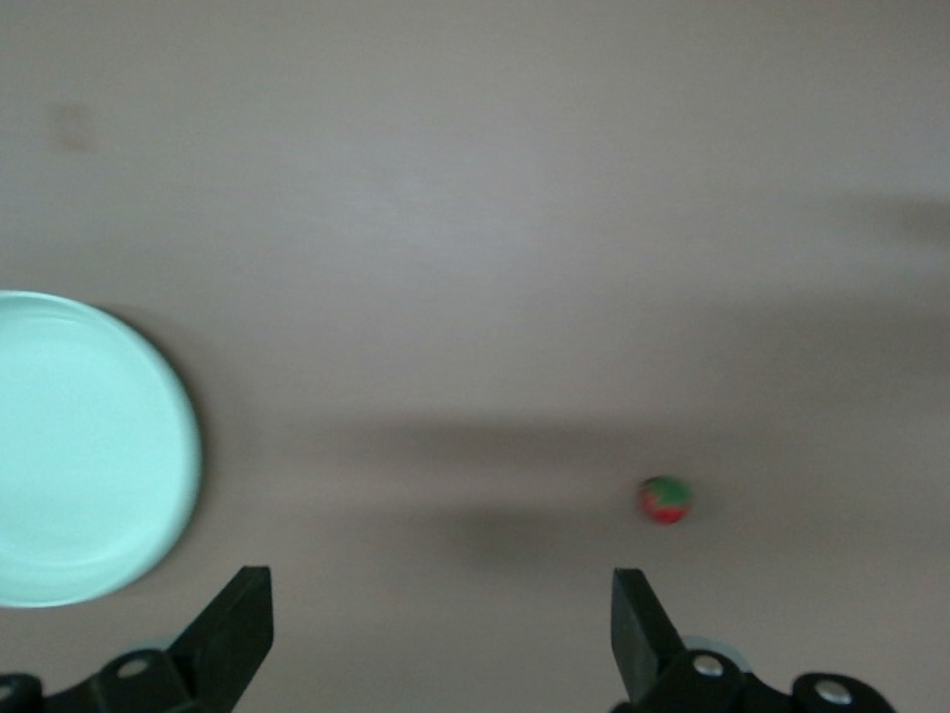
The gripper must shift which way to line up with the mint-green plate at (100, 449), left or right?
Left, that's it.
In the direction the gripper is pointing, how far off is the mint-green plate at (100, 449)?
About 21.1 cm, forward only.
